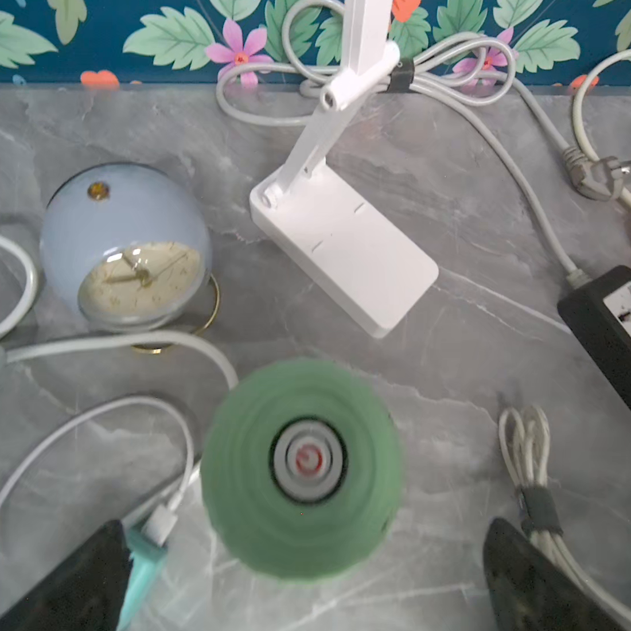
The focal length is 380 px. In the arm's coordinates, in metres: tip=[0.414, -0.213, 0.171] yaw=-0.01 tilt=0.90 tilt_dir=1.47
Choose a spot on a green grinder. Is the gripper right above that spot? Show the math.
Green grinder: pixel (299, 468)
Where the gripper would land: (299, 530)
Error right in the picture: about 0.000 m
Error up in the picture: about 0.018 m
Picture right, in the arm's axes = (cos(yaw), sin(yaw)) = (cos(-0.01), sin(-0.01)) = (1.000, -0.010)
Picture up, in the arm's axes = (-sin(yaw), cos(yaw)) = (0.010, 1.000)
Move = error right * picture right + error up * picture up = 0.000 * (1.000, -0.010) + 0.018 * (0.010, 1.000) = (0.000, 0.018) m
Target = tip + move = (0.414, -0.213) + (0.000, 0.018) = (0.414, -0.195) m
Distance to move = sqrt(0.000^2 + 0.018^2) = 0.018 m
Lined up (within 0.02 m)? 0.018 < 0.02, so yes
